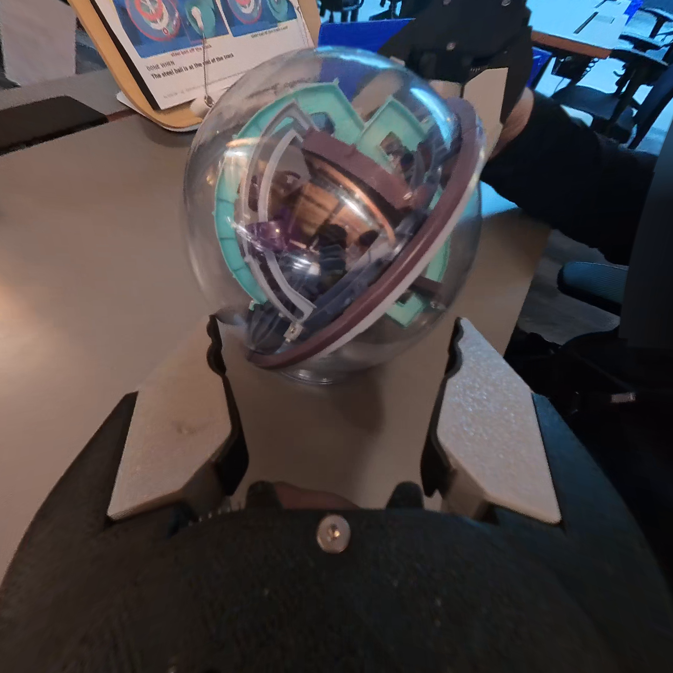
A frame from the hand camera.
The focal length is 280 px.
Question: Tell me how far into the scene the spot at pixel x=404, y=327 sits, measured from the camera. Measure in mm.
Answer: About 116 mm

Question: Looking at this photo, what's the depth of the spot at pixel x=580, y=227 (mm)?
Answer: About 340 mm

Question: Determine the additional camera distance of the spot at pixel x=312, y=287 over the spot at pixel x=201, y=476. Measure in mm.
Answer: About 41 mm

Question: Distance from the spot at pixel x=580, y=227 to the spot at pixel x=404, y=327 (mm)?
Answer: About 370 mm

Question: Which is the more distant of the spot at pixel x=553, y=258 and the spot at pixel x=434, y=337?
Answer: The spot at pixel x=553, y=258

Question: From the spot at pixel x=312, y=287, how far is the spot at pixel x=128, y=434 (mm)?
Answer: About 69 mm

